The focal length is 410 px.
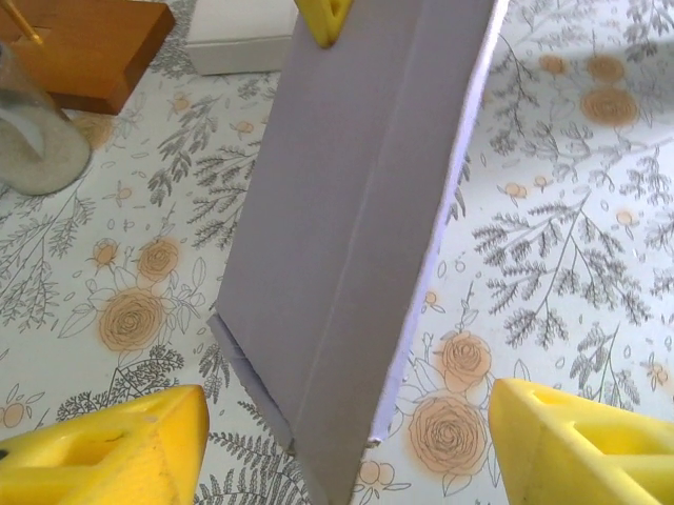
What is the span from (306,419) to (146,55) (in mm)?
359

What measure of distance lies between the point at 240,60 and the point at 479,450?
32.0 cm

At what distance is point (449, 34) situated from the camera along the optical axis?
0.330 ft

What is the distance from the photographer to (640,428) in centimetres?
6.8

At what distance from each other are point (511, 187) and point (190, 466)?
0.254 metres

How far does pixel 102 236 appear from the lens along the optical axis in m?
0.279

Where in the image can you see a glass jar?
[32,137]

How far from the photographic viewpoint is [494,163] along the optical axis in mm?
283

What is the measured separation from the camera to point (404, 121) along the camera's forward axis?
107 mm

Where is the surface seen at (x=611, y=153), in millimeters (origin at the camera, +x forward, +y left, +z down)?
(280, -187, -69)

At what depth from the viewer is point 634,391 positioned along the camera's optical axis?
21.2cm

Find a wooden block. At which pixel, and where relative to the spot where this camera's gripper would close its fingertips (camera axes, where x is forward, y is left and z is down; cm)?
(90,47), offset (25.1, 21.5, -20.9)

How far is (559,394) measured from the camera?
3.21 inches

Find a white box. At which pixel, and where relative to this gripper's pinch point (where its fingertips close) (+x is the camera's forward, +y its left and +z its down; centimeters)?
(237,37), offset (22.1, 8.2, -20.2)

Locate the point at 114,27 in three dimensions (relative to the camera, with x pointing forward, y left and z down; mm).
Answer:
(355, 198, -197)

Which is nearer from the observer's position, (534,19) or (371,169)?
(371,169)

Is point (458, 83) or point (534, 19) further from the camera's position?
point (534, 19)

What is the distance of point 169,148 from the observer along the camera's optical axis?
31.1 cm

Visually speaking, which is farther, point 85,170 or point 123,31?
point 123,31

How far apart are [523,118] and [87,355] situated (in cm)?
33.2
